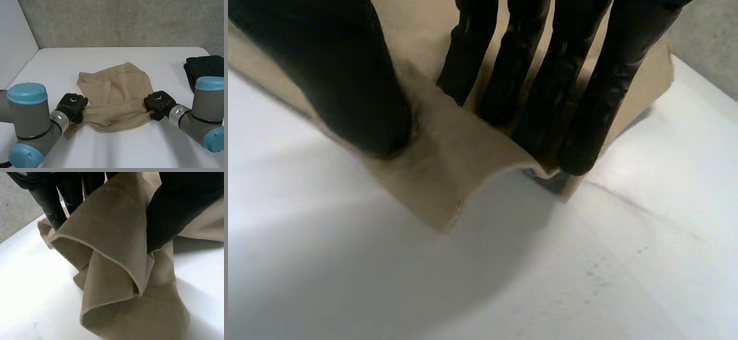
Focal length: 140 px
Depth comparison between the surface at (3, 242) and the surface at (70, 278): which is farther?
the surface at (3, 242)
Camera-to-surface at (13, 255) range?
0.368 m
Estimate how far from the lens the surface at (54, 259) is.
0.262 m
Taking depth into account, what's the distance between the surface at (30, 293) and the surface at (28, 281)?
0.039 m
Find the depth of the surface at (30, 293).
0.215 m
Let me know the depth of the surface at (28, 281).
0.244 m
Does the surface at (40, 280) sit beyond the 0.1 m mark from the camera?
yes
Measure how far the surface at (13, 255) and the surface at (40, 280) are from each other.
0.204 m
